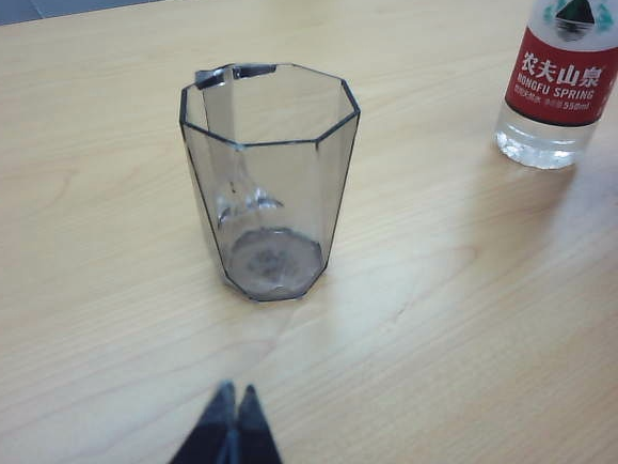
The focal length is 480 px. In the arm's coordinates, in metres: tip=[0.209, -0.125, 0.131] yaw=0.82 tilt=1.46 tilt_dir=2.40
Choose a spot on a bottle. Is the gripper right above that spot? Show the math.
Bottle: at (561, 79)
Going straight down, the gripper lands: below the picture
Gap right in the picture ≈ 0.181 m
Gap up in the picture ≈ 0.249 m
Picture right, in the arm's axes = (cos(yaw), sin(yaw)) = (cos(0.82), sin(0.82)) = (0.682, 0.731)
Picture up, in the arm's axes = (-sin(yaw), cos(yaw)) = (-0.731, 0.682)
Move = gap right × picture right + gap up × picture up = 0.181 × (0.682, 0.731) + 0.249 × (-0.731, 0.682) = (-0.059, 0.302) m
Target = tip + move = (0.209, -0.125) + (-0.059, 0.302) = (0.150, 0.177) m
Length of the move = √((-0.059)² + 0.302²) = 0.308 m
Lined up (within 0.02 m)? 0.308 ≥ 0.02, so no
